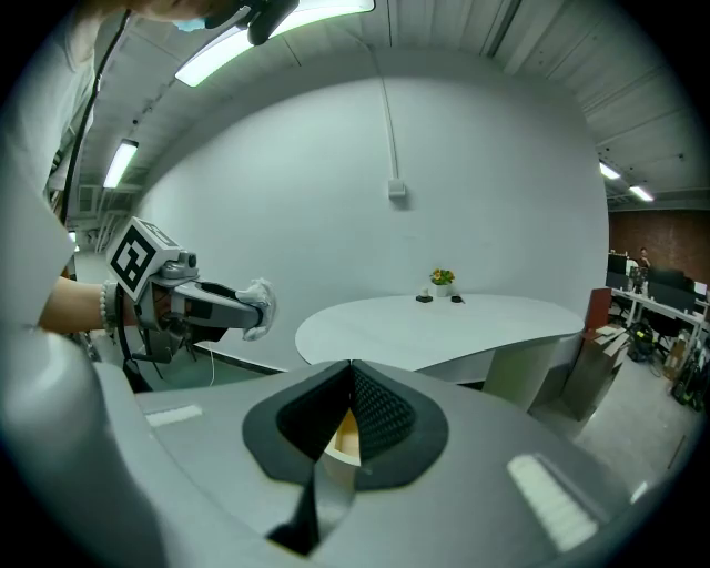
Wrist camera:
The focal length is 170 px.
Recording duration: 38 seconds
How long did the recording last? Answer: The recording lasted 38 seconds.
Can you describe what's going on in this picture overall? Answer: A wide, fisheye view shows an office-like room with a pale wall, a curved white table and long ceiling lights. A person on the left has a handheld gripper device at their arm, and the camera's own gripper fingers are at the bottom centre. Desks with monitors and a brick-coloured wall can be seen off to the right.
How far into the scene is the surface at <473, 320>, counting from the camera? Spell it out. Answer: Fifty-five centimetres
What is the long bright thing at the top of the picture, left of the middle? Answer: A ceiling light
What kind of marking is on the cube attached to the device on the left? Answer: It has a black-and-white square marker pattern, like a blocky code.
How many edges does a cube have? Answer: A cube has 12 edges.
